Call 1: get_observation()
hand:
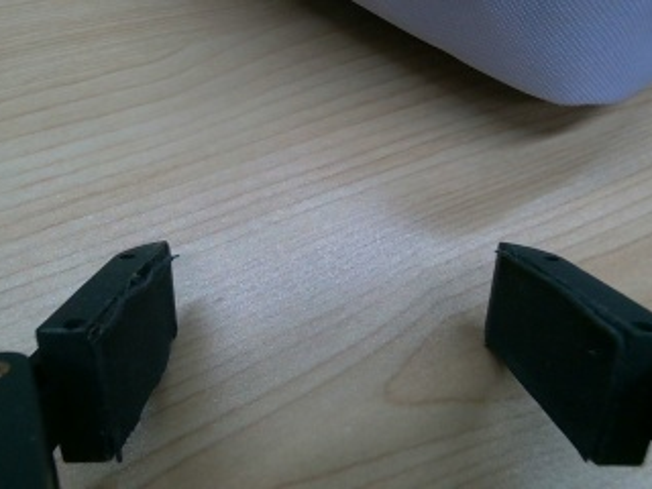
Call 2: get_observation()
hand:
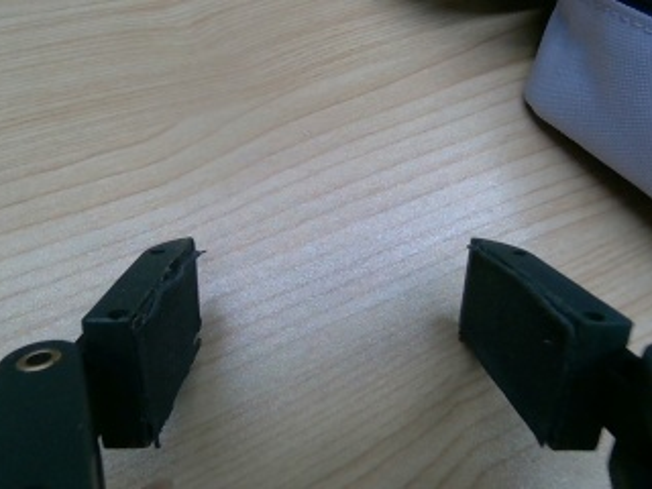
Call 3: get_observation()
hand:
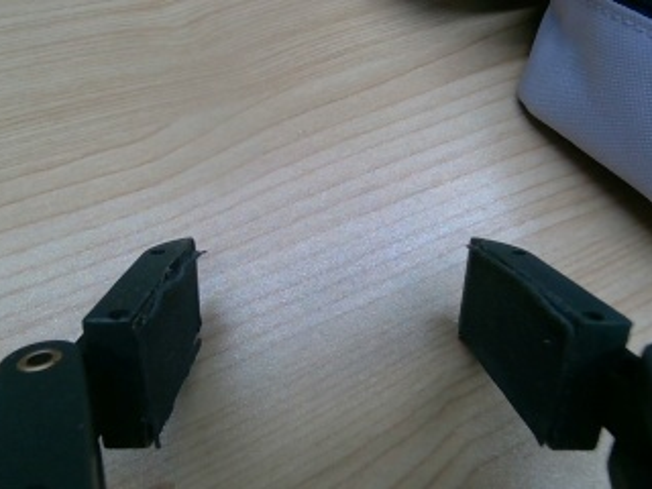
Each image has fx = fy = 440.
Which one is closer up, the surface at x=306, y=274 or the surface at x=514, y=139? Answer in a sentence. Between the surface at x=306, y=274 and the surface at x=514, y=139, the one more in the foreground is the surface at x=306, y=274.
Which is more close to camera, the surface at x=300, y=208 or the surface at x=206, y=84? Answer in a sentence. Checking the surface at x=300, y=208 against the surface at x=206, y=84, the one with less depth is the surface at x=300, y=208.
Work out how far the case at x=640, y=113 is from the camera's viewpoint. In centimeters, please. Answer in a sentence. The camera sees the case at x=640, y=113 at a depth of 12.0 centimetres.
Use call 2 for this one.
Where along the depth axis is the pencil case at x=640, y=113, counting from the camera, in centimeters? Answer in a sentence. The image puts the pencil case at x=640, y=113 at a depth of 12.1 centimetres.
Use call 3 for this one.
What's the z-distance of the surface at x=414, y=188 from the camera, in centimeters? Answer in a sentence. In camera coordinates, the surface at x=414, y=188 has a depth of 13.0 centimetres.
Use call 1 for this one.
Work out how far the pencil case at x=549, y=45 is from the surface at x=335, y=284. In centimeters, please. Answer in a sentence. The segment joining the pencil case at x=549, y=45 and the surface at x=335, y=284 has a length of 7.7 centimetres.
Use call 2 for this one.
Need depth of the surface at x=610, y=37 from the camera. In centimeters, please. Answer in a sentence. The distance from the camera to the surface at x=610, y=37 is 12.6 centimetres.
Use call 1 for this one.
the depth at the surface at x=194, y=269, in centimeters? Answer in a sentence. The camera sees the surface at x=194, y=269 at a depth of 10.9 centimetres.
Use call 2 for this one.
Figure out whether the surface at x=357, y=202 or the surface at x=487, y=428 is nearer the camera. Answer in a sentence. Comparing how far the surface at x=487, y=428 and the surface at x=357, y=202 are from the camera, the nearer is the surface at x=487, y=428.
